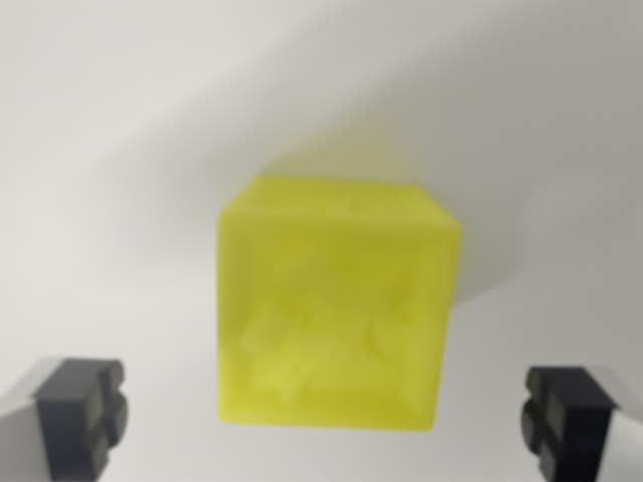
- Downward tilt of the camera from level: 72 deg
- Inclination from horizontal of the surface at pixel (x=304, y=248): 5 deg
